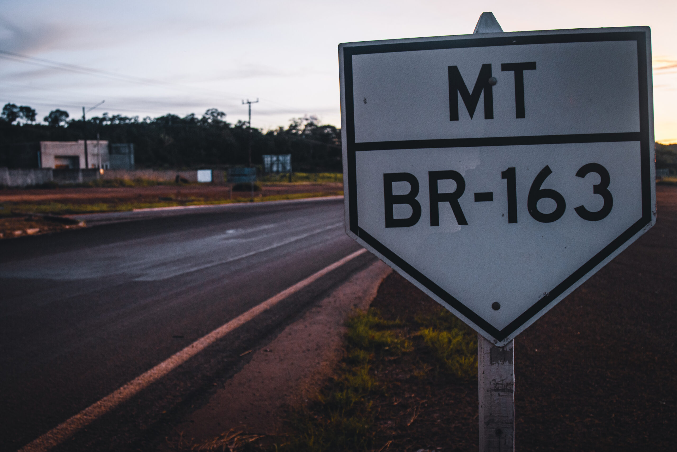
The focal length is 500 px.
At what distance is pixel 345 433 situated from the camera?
3.11 metres

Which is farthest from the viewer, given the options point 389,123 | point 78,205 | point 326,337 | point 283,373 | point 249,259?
point 78,205

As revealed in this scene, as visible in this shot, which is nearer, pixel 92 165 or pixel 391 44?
pixel 391 44

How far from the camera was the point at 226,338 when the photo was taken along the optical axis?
5.27m

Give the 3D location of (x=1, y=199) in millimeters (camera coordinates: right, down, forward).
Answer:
(-20813, -1649, 30750)

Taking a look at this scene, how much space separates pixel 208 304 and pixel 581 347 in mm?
4432

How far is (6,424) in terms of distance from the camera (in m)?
3.51

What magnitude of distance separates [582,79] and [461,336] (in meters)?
3.63

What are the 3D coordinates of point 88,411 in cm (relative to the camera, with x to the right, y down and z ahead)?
(-186, 138, 372)

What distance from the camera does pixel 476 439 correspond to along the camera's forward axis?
2.96 m

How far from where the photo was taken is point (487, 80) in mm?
1331

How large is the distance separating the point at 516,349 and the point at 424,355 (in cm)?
80

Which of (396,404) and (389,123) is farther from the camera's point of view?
(396,404)

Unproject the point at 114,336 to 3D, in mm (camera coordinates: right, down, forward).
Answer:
(-2402, 1179, 5336)

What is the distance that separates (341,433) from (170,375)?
1920 millimetres

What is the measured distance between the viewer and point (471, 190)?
4.39 ft

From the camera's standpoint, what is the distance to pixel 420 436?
10.1ft

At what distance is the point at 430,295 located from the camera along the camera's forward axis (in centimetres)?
136

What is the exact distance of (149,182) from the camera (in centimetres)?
5650

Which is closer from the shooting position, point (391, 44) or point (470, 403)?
point (391, 44)

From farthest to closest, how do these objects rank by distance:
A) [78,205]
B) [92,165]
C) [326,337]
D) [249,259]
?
[92,165]
[78,205]
[249,259]
[326,337]

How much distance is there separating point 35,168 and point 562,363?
83.2m

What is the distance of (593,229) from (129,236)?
13493 mm
